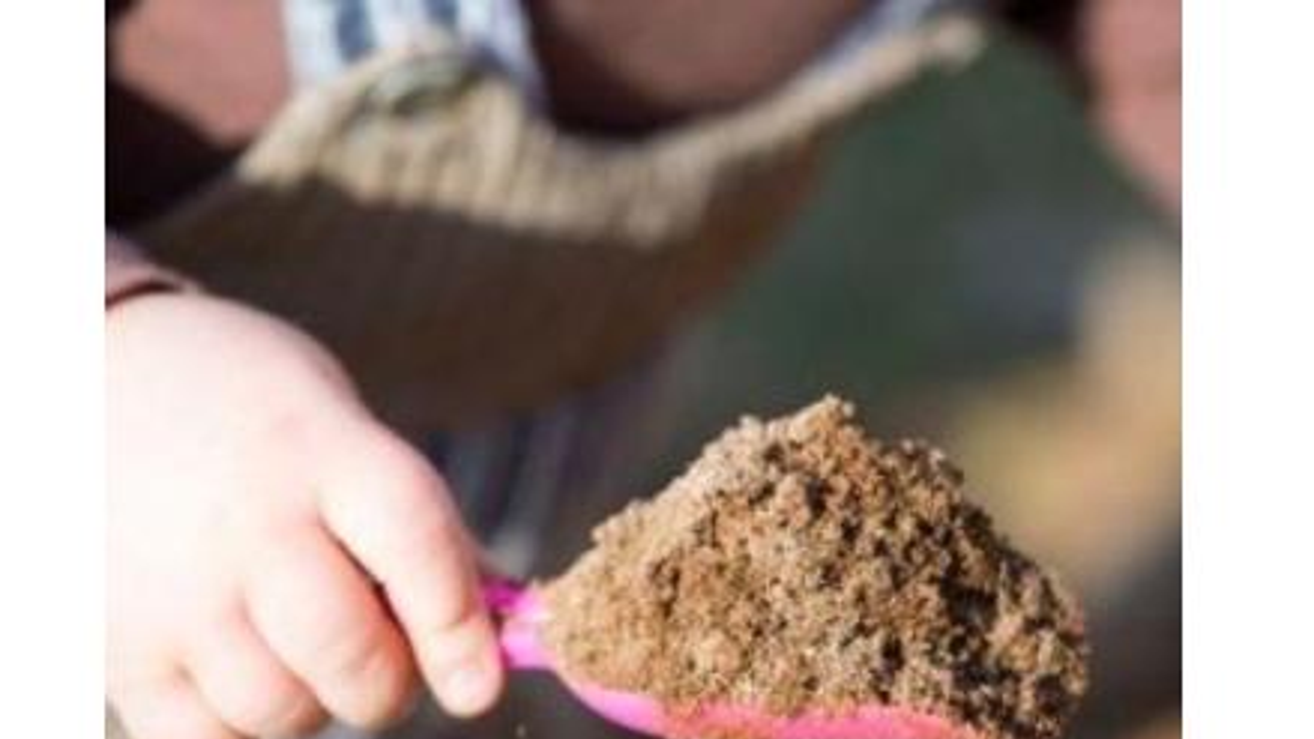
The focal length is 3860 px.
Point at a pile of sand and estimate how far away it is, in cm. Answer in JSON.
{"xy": [821, 590], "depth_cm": 56.9}
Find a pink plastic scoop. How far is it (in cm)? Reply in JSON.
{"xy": [713, 716], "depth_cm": 57.9}
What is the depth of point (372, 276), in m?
0.738
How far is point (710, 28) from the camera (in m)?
0.744
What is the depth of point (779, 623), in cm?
57.1
